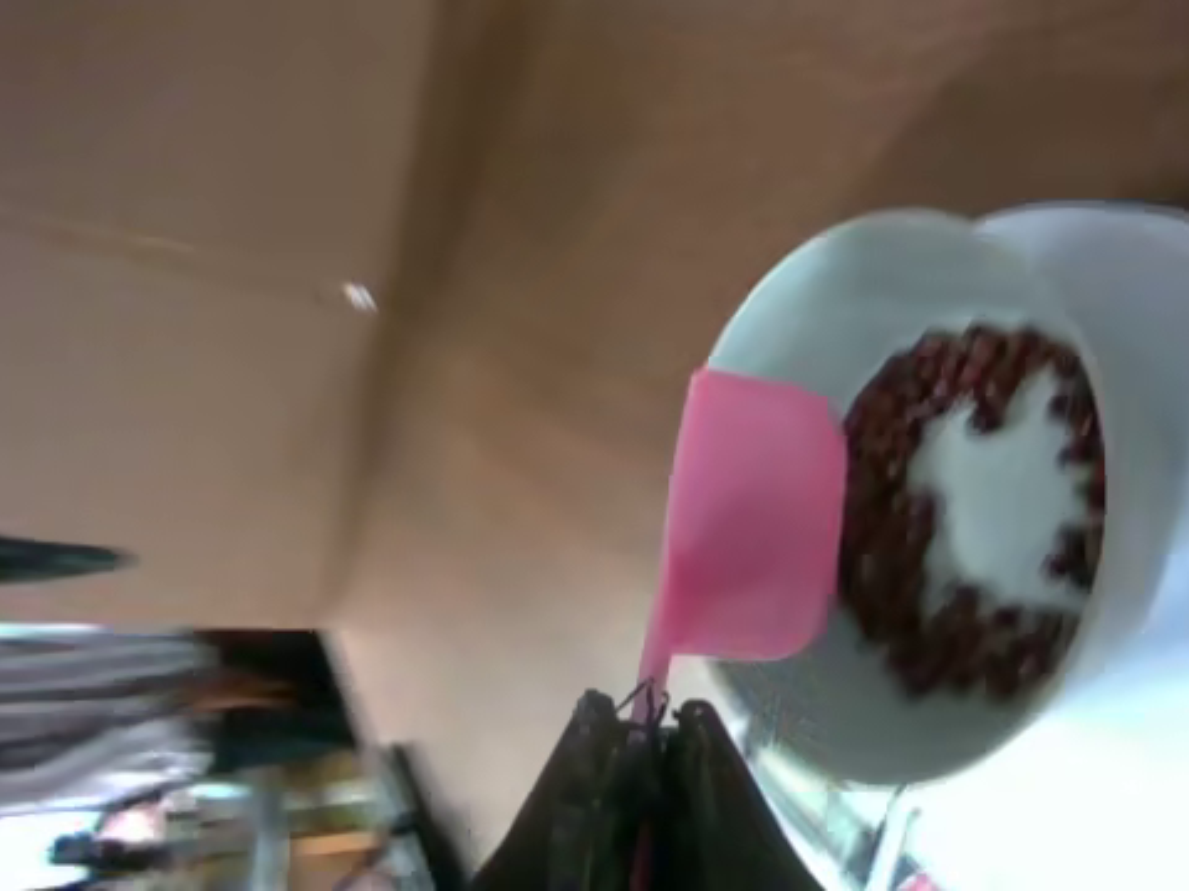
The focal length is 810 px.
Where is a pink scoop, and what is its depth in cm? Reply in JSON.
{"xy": [754, 520], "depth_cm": 11.1}
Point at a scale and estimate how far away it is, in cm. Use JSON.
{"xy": [1160, 788], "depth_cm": 16.2}
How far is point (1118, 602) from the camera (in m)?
0.142
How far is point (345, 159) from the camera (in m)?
0.838
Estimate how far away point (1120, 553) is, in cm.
13.7
